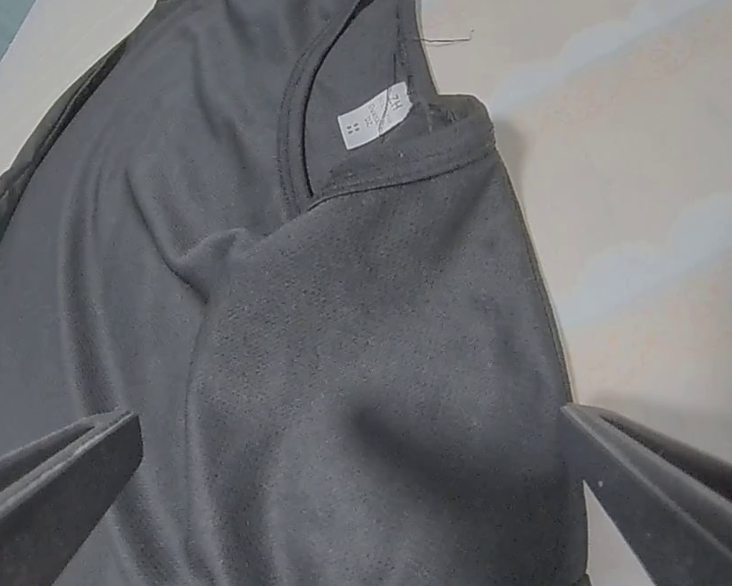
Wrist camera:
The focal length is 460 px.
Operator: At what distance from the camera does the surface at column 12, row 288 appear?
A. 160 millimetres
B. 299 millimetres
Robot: B. 299 millimetres
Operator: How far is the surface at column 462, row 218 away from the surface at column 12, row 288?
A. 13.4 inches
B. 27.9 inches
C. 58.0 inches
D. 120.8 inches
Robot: A. 13.4 inches
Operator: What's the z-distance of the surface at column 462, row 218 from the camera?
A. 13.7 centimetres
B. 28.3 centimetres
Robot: A. 13.7 centimetres
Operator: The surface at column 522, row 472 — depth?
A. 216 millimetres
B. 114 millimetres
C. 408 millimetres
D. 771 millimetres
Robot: B. 114 millimetres
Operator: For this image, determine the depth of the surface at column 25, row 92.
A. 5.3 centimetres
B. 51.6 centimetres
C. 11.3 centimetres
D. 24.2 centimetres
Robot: B. 51.6 centimetres
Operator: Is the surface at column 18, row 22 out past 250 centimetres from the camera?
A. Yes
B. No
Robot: B. No
